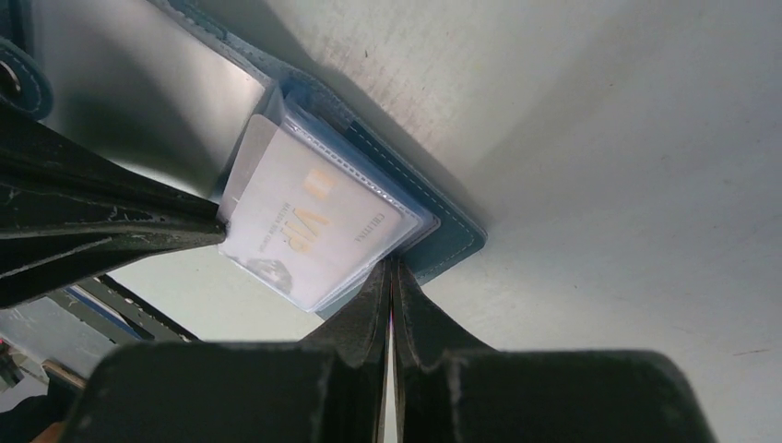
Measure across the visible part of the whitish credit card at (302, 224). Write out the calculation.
True size ≈ 5.0 cm
Opposite edges: (247, 186), (362, 267)
Apparent size = √((362 − 247)² + (267 − 186)²) = 141 px
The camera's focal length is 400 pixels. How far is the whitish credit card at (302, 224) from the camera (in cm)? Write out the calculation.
Depth = focal length × true size ÷ apparent size = 400 × 5.0 ÷ 141 = 14.2 cm
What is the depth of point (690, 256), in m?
0.111
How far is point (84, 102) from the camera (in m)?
0.165
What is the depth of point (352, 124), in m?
0.121
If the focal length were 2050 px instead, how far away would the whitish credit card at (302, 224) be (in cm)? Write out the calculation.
Depth = focal length × true size ÷ apparent size = 2050 × 5.0 ÷ 141 = 72.7 cm
